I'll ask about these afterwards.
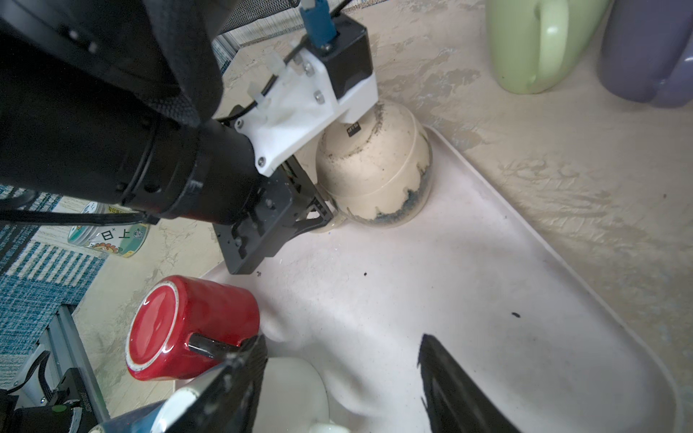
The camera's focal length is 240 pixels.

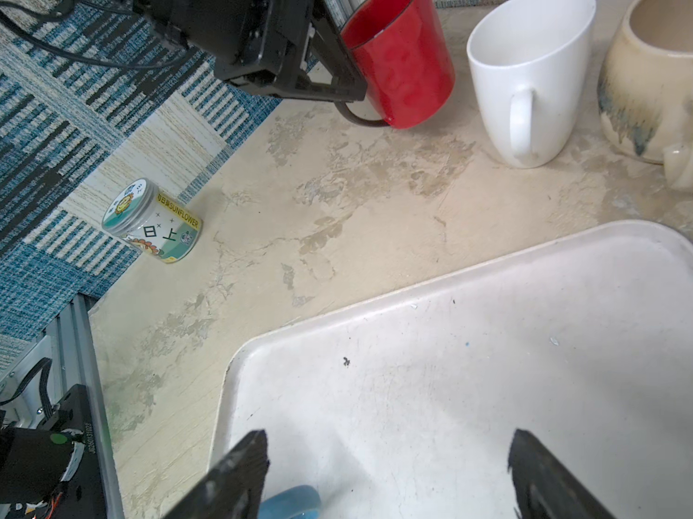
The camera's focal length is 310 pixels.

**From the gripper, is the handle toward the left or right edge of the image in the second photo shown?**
Right.

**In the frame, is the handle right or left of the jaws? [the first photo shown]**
Right.

